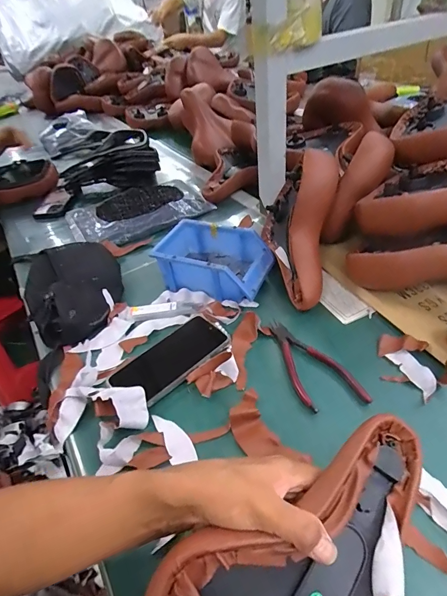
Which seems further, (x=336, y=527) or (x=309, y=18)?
(x=309, y=18)

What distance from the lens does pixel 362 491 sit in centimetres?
26.6

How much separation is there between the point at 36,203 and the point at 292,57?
2.450ft

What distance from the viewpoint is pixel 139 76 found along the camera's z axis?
169.8 centimetres

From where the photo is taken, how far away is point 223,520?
245 millimetres

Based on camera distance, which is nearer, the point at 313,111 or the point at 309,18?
the point at 309,18

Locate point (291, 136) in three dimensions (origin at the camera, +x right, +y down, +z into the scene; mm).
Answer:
(163, -384, 872)

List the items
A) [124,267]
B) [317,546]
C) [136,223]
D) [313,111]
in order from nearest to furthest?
[317,546], [124,267], [136,223], [313,111]

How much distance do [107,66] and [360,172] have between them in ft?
7.105

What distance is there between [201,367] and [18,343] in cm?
154.8

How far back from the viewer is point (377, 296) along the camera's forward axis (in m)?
0.568

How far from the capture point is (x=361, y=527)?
0.257 metres

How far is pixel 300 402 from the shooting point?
44.9cm

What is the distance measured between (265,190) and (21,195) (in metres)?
0.686

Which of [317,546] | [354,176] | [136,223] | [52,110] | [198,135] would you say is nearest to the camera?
[317,546]

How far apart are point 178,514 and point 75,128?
1547mm

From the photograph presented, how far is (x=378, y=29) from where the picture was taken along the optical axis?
27.81 inches

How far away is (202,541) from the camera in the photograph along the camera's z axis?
0.239m

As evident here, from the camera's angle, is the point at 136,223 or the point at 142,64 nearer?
the point at 136,223

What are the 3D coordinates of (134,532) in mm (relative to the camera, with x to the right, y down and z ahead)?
(-65, 172, 270)

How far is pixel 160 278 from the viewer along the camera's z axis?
657mm

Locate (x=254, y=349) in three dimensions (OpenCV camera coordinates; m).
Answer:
(0.044, 0.073, 0.522)

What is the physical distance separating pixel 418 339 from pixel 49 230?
2.611 ft
